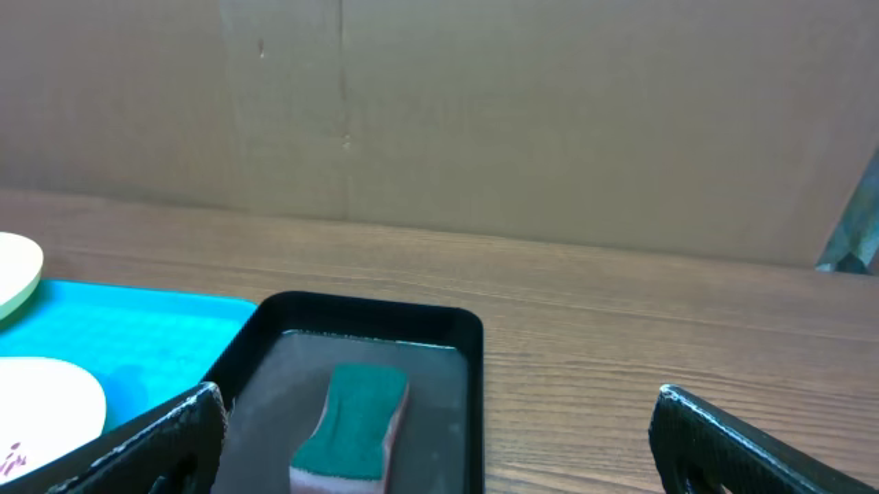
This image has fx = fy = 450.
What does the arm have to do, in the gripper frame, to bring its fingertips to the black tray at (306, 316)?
Left: 11.5 cm, down: 14.9 cm and forward: 26.0 cm.
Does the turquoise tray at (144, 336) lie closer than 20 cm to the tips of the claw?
No.
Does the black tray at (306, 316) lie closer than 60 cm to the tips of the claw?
Yes.
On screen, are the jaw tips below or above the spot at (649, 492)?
Above.
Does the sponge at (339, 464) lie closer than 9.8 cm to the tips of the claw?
No.
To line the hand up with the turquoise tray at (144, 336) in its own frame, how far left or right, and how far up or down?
Left: 25.2 cm and down: 15.9 cm.
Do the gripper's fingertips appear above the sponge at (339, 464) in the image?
Yes.
